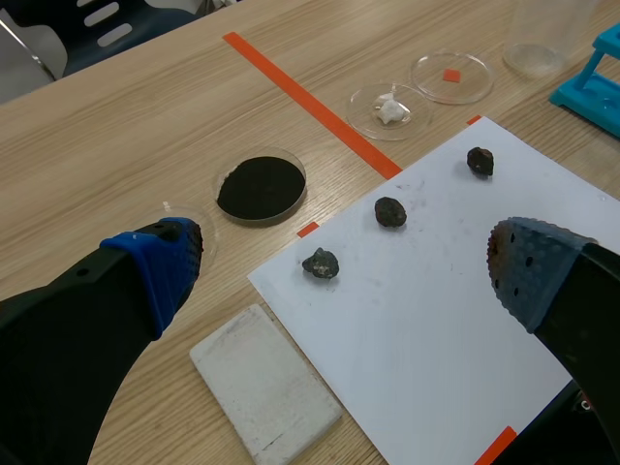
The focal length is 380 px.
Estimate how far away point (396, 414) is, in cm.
25.3
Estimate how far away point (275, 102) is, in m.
0.43
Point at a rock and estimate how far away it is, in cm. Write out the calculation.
Position in the image: (322, 263)
Edge pixels: (312, 256), (333, 276)
Apparent size = √((333 - 312)² + (276 - 256)²) = 29 px
Actual size ≈ 2.3 cm
Distance = focal length · actual size / apparent size = 380 · 2.3 / 29 = 30.1 cm
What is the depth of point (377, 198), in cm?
35.1
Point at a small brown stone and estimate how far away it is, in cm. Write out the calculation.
Position in the image: (479, 157)
Edge pixels: (467, 161), (493, 161)
Apparent size = 493 - 467 = 26 px
Actual size ≈ 2.2 cm
Distance = focal length · actual size / apparent size = 380 · 2.2 / 26 = 32.2 cm
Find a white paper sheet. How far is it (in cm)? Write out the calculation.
Position in the image: (410, 336)
Edge pixels: (390, 181), (551, 398)
Apparent size = √((551 - 390)² + (398 - 181)²) = 270 px
Actual size ≈ 21.1 cm
Distance = focal length · actual size / apparent size = 380 · 21.1 / 270 = 29.7 cm
